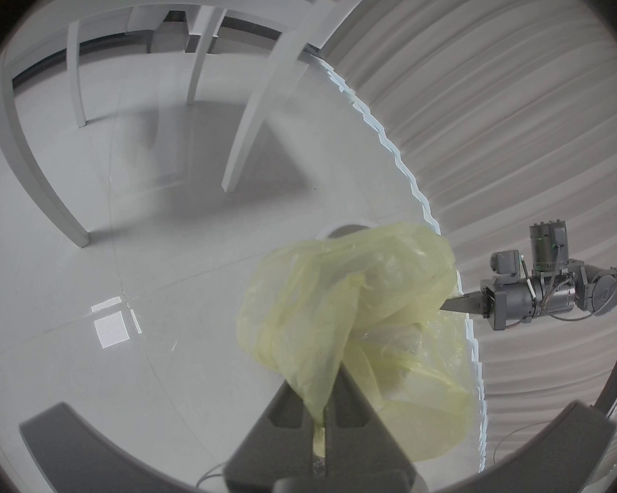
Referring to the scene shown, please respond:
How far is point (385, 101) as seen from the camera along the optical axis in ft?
3.68

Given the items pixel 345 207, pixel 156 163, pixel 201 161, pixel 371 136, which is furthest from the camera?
pixel 371 136

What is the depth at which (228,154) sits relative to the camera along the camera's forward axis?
1.524 ft

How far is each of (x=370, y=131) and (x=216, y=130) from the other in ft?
3.57

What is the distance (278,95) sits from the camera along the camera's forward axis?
72.1 cm

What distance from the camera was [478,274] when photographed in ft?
3.18

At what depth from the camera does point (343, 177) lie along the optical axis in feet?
2.35

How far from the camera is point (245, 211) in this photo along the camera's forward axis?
434mm

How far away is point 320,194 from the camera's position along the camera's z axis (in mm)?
600

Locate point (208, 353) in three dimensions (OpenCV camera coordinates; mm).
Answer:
(-185, 192, 285)

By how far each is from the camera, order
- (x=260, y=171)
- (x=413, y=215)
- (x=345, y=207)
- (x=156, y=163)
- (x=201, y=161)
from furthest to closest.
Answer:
(x=413, y=215)
(x=345, y=207)
(x=260, y=171)
(x=201, y=161)
(x=156, y=163)

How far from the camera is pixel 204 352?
0.28 metres

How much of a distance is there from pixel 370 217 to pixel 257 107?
0.58 meters

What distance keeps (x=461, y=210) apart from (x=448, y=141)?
455mm

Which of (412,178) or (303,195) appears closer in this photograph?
(303,195)

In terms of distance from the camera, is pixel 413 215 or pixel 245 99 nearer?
pixel 245 99

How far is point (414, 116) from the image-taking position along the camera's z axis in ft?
3.32

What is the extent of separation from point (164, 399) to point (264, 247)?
36.9 cm

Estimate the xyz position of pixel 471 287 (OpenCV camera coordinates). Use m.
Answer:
(1.149, 0.271, 1.024)

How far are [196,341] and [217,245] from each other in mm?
192

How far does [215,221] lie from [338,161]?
56.6 cm

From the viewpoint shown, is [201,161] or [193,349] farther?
[201,161]

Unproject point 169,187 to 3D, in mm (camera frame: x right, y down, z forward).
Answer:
(-308, -135, 351)
